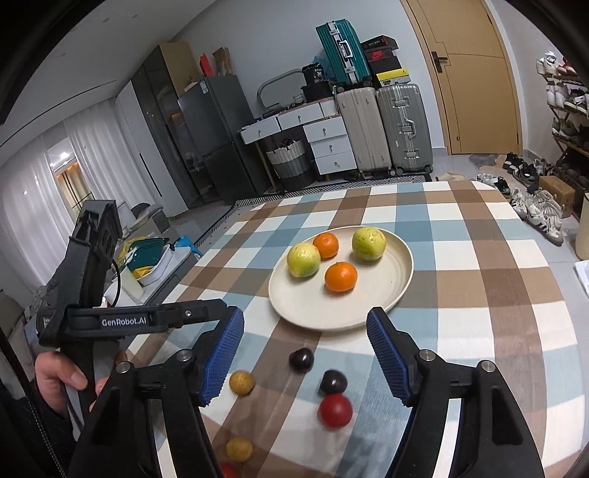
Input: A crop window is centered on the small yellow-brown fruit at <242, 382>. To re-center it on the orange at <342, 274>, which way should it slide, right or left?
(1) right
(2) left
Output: (1)
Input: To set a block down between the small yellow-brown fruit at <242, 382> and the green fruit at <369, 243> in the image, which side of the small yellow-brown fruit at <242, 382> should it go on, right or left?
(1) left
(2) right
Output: (2)
